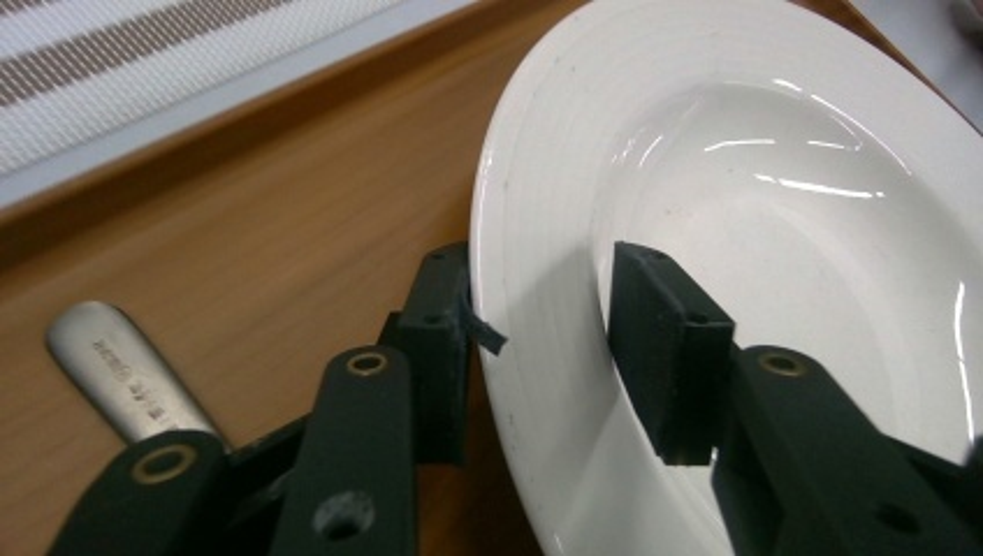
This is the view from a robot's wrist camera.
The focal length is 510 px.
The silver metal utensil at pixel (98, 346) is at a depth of 94 mm.
